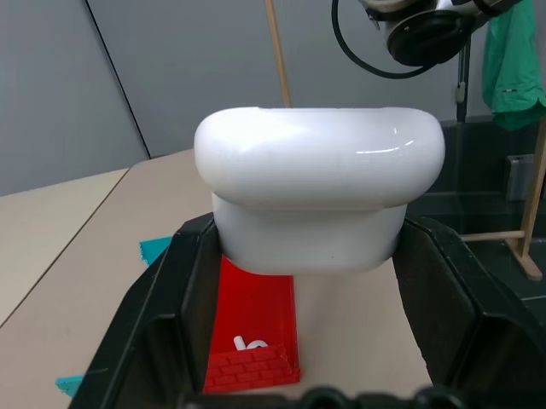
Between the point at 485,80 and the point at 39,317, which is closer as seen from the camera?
the point at 39,317

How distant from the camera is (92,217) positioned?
0.47 m

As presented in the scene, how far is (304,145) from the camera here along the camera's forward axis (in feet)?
0.22

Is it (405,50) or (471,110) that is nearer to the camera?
(405,50)

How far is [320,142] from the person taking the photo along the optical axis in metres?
0.07

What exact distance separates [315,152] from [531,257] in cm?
125.7

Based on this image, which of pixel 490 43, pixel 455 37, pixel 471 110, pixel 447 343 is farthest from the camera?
pixel 471 110

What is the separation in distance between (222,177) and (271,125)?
1.5cm

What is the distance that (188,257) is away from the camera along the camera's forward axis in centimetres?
7.2

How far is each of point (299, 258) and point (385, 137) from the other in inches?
1.50

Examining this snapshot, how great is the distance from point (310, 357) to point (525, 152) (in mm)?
1177

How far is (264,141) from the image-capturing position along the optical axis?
67 millimetres

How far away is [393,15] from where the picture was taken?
0.27 meters

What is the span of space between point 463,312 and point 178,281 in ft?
0.18

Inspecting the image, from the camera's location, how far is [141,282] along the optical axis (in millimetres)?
66

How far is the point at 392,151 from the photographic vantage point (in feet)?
0.22

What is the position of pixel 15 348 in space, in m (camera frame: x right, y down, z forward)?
(-0.214, 0.118, 0.274)

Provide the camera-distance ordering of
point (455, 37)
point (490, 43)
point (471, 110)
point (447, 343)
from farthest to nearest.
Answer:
point (471, 110) → point (490, 43) → point (455, 37) → point (447, 343)

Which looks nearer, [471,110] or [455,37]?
[455,37]

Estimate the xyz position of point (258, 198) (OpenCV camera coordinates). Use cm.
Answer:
(-0.3, -0.2, 7.0)

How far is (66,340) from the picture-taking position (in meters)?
0.27

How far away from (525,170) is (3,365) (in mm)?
1281

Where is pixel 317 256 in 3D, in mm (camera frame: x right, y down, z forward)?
(11, 13, 87)
